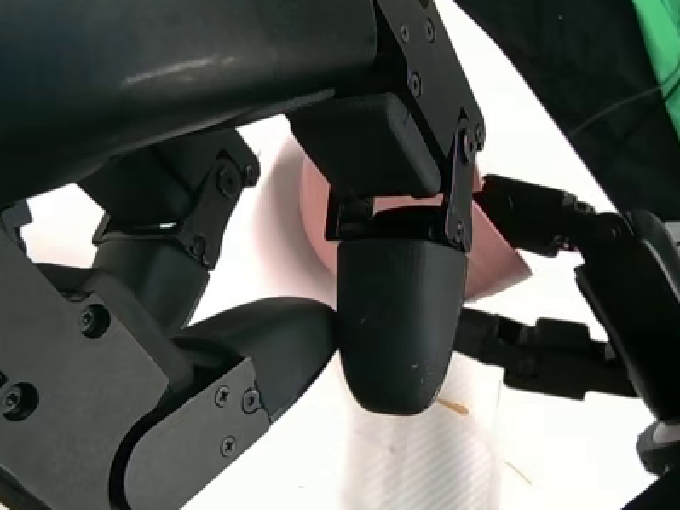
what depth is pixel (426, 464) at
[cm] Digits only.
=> 36.2
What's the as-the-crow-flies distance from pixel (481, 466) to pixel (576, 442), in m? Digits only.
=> 0.141
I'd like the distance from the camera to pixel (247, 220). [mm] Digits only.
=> 320
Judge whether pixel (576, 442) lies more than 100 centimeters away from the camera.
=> No.
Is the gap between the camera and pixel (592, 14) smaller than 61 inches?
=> Yes.
